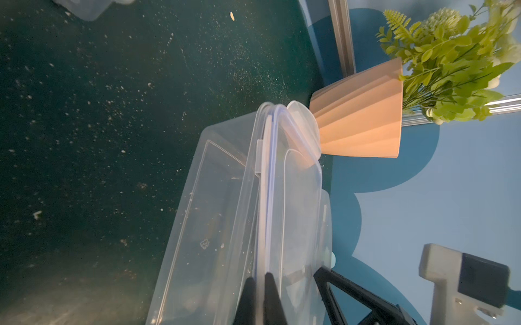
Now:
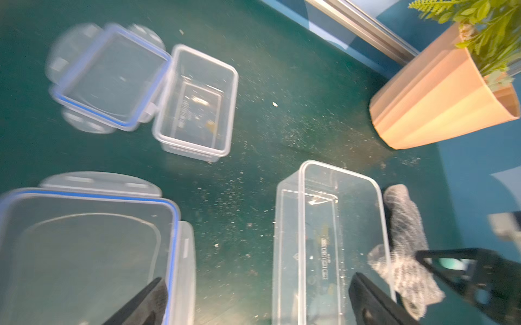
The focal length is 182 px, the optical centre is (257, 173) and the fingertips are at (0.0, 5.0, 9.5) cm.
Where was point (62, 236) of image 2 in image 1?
out of view
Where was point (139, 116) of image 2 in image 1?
out of view
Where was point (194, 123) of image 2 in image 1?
out of view
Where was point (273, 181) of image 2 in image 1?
[200, 123]
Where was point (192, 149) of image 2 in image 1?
out of view
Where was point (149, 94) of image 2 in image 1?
out of view
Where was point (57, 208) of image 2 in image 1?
out of view
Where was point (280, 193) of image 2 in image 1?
[203, 143]
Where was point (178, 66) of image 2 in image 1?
out of view
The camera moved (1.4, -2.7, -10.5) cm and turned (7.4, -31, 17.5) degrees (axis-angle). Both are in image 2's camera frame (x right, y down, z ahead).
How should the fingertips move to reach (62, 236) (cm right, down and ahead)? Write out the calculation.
In image 1: out of view, so can't triangulate
Depth by eye ~ 18.0 cm
Right of the camera ~ -19.4 cm
Down from the camera ~ 5.8 cm
Offset = (right, down, depth) - fingertips = (-19.4, 5.8, 18.0) - (0.0, 5.0, 9.5) = (-19.4, 0.8, 8.5) cm
Between the fingers? no
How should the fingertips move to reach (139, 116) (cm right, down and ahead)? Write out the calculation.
In image 1: out of view, so can't triangulate
Depth by eye ~ 23.0 cm
Right of the camera ~ -15.0 cm
Down from the camera ~ -6.9 cm
Offset = (right, down, depth) - fingertips = (-15.0, -6.9, 23.0) - (0.0, 5.0, 9.5) = (-15.0, -11.9, 13.5) cm
Between the fingers? no
